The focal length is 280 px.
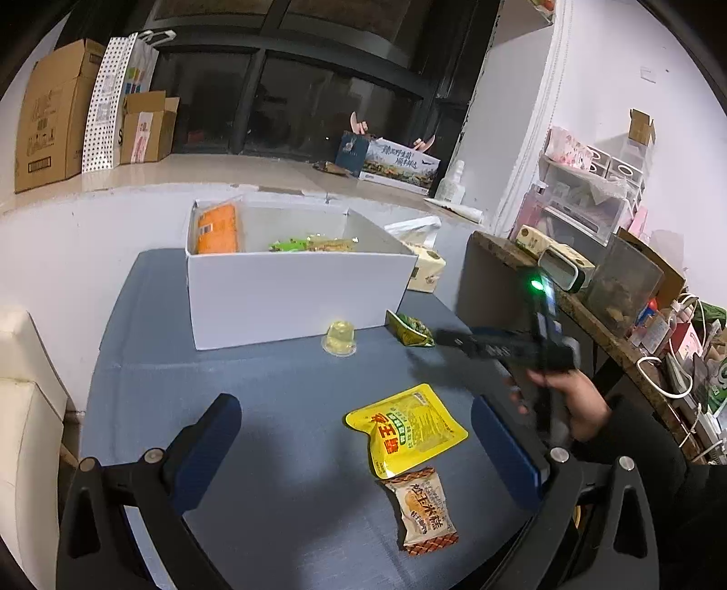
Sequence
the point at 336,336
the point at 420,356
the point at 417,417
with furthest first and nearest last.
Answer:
1. the point at 420,356
2. the point at 336,336
3. the point at 417,417

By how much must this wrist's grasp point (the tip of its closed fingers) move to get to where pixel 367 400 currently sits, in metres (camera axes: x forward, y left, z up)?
(0.165, -0.010, -0.060)

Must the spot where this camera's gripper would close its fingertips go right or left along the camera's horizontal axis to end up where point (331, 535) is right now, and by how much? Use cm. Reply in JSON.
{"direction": "left", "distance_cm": 2.1}

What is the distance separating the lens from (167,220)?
16.01 inches

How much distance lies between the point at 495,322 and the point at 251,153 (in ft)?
4.059

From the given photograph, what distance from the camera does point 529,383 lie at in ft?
0.860

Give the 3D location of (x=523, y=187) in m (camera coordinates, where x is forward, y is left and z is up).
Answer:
(0.720, -0.533, 0.411)

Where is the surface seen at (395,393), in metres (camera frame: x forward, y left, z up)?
(0.315, -0.044, -0.093)

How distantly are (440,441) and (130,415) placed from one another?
1.029 feet

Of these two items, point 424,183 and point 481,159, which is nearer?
point 481,159

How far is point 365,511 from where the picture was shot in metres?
0.192

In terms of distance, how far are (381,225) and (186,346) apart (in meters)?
0.487

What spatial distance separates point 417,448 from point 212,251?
12.23 inches

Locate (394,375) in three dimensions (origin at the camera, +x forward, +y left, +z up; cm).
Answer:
(34.1, -4.5, -7.7)

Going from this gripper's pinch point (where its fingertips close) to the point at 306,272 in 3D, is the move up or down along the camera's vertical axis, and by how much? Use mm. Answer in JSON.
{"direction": "up", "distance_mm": 79}

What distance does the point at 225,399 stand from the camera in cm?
9.6

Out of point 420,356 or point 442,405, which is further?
point 420,356

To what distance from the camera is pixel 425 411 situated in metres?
0.286

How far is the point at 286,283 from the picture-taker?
0.285 meters

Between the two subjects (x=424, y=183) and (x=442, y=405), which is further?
(x=424, y=183)

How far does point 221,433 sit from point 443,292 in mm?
855

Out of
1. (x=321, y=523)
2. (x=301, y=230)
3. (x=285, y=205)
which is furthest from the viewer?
(x=301, y=230)

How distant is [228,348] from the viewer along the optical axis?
0.973ft

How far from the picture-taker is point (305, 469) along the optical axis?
0.692ft

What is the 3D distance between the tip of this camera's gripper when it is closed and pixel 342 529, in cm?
14.4

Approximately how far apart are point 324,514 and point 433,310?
405 millimetres

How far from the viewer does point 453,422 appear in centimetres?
29.4
